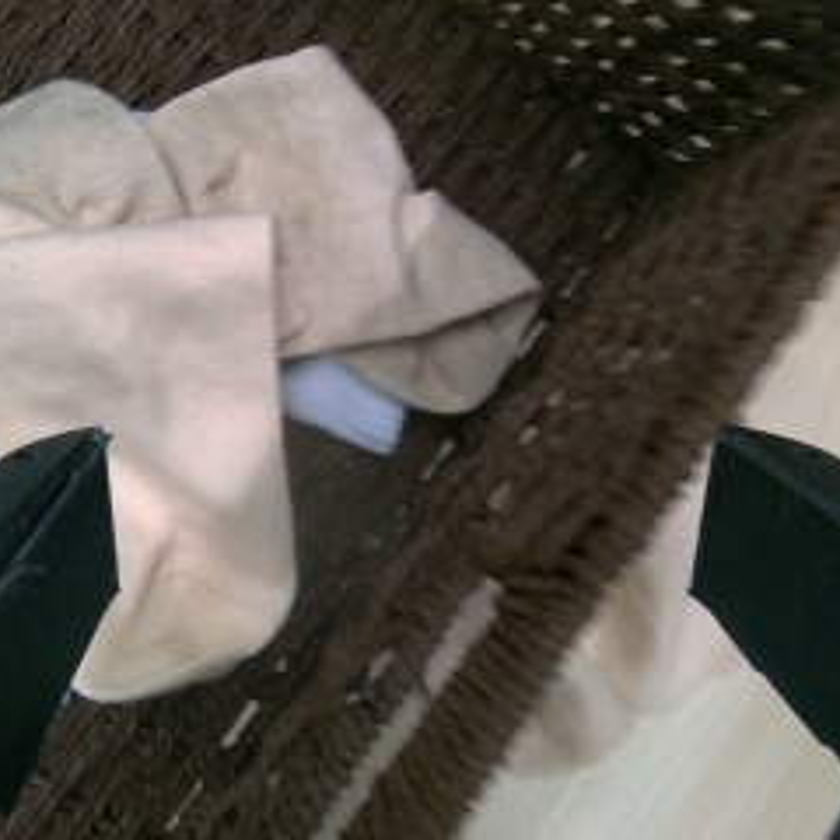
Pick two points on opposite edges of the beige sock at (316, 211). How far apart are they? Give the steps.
Actual size ≈ 11.6 cm
Edge pixels: (203, 88), (484, 396)
Size in pixels = √((484 − 203)² + (396 − 88)²) = 417 px
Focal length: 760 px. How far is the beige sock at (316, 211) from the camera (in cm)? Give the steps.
Depth = focal length × actual size / size in pixels = 760 × 11.6 / 417 = 21.1 cm
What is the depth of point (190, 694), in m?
0.22
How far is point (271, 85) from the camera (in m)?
0.21
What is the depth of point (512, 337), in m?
0.23
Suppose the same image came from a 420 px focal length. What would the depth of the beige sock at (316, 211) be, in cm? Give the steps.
Depth = focal length × actual size / size in pixels = 420 × 11.6 / 417 = 11.7 cm
